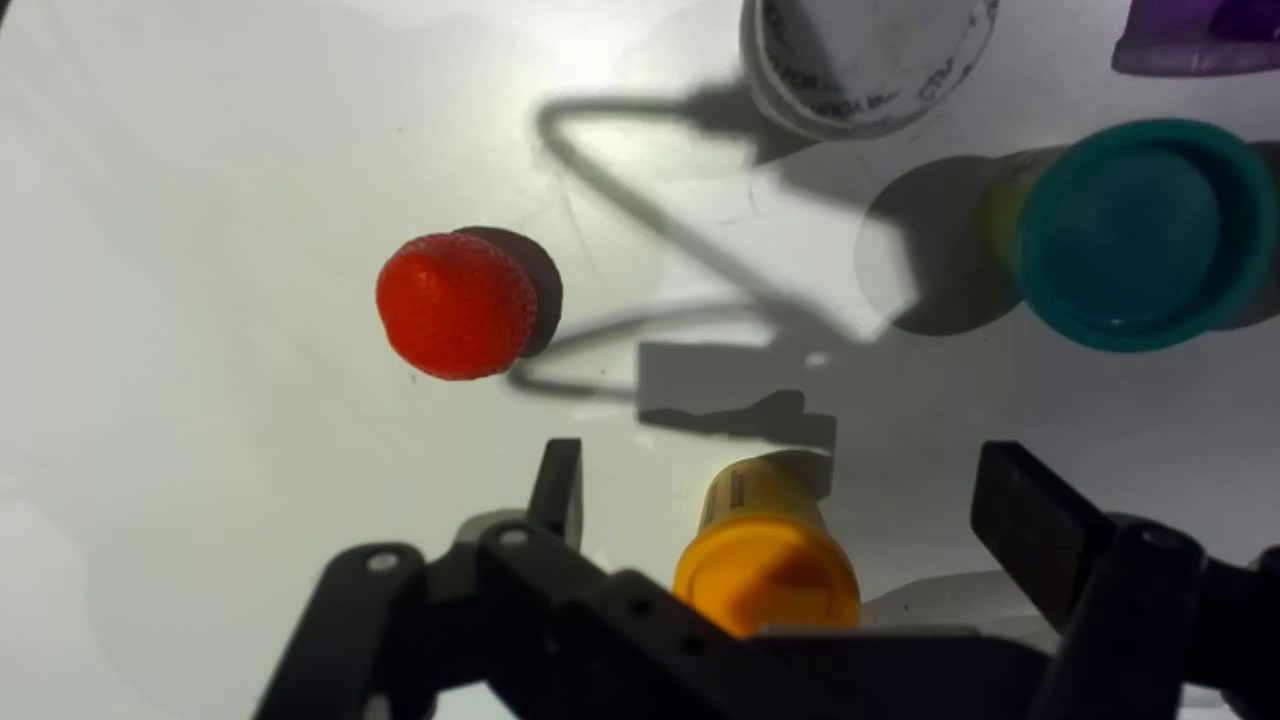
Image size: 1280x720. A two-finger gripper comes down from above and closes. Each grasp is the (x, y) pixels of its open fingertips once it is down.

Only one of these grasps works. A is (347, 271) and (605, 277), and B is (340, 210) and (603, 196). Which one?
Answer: A

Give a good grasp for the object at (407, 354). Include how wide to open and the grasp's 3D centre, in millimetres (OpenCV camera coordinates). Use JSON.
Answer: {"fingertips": [[409, 202], [537, 387]], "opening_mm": 67, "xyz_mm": [-52, -20, 225]}

